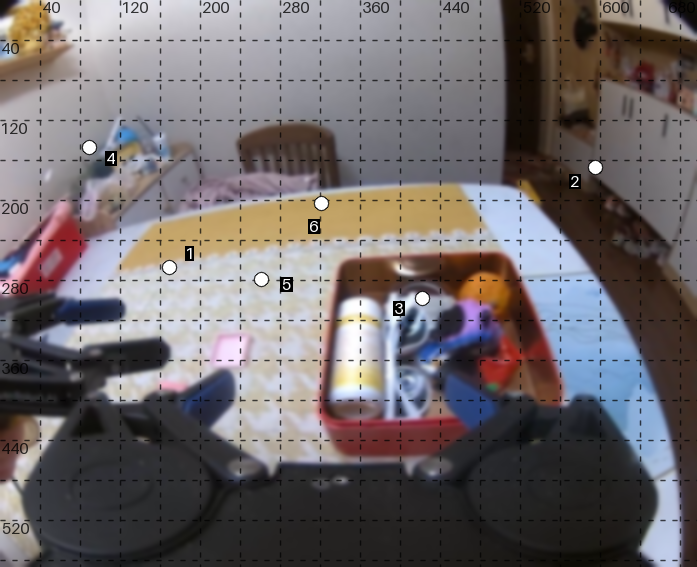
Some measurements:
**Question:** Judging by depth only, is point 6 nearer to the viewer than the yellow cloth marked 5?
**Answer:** no

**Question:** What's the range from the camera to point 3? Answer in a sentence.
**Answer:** It's about 323 millimeters away.

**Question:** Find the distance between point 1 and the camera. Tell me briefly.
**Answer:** Looks like 507 millimeters.

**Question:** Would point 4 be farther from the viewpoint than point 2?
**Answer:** no

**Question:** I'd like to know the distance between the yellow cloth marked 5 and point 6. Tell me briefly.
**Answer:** About 214 millimeters, straight-line.

